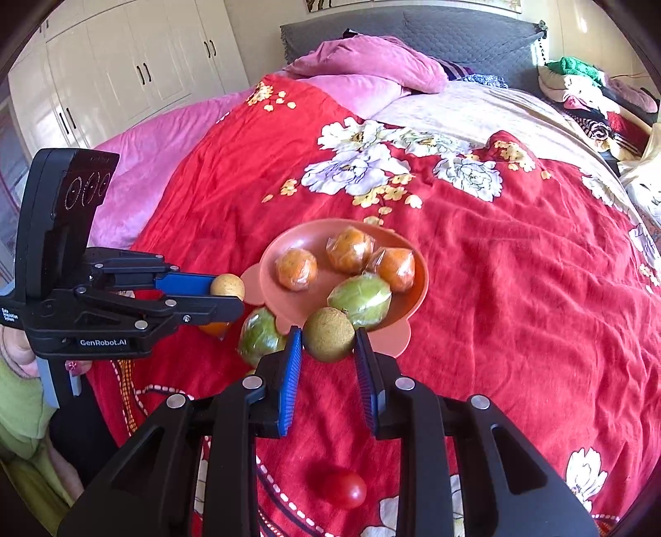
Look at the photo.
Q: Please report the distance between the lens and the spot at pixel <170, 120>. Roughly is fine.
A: About 39 cm
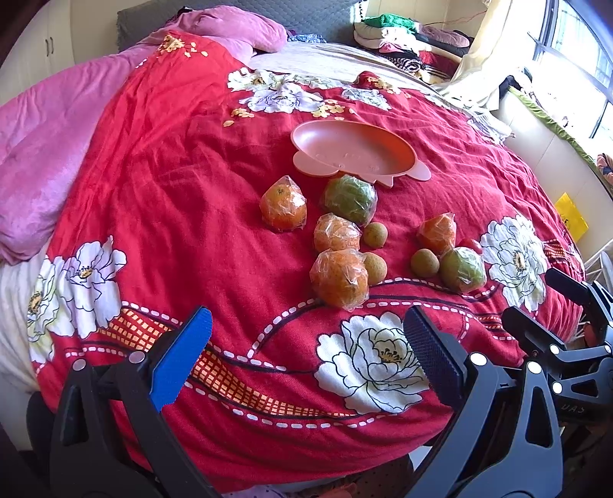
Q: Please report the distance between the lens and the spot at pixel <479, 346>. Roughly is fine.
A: About 15 cm
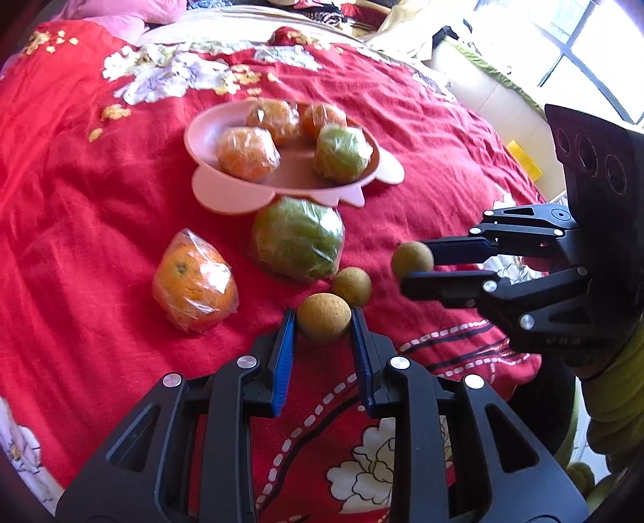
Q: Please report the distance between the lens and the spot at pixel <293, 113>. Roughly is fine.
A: About 17 cm
